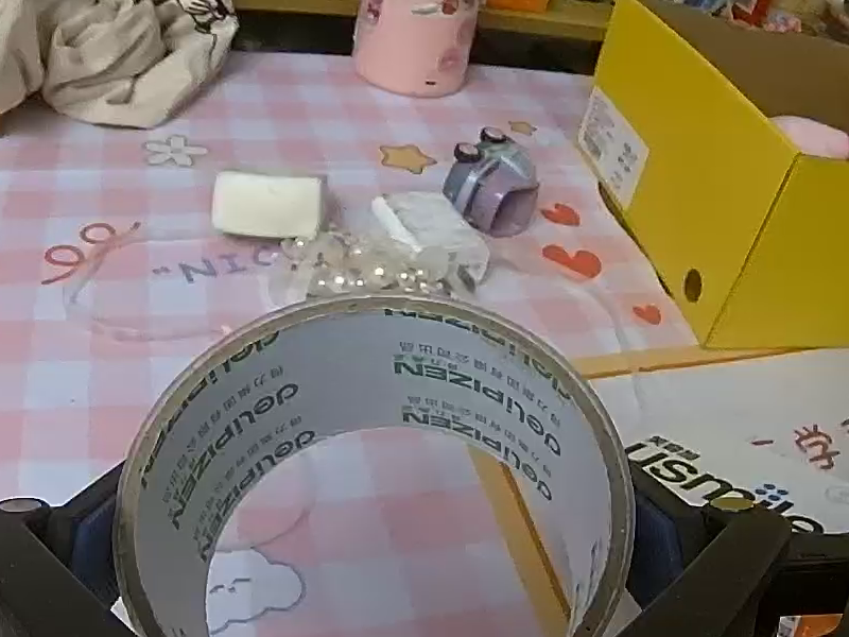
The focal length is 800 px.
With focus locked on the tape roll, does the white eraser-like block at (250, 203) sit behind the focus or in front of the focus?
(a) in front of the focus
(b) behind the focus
(b) behind the focus

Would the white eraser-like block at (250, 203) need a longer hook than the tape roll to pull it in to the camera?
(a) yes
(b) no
(a) yes

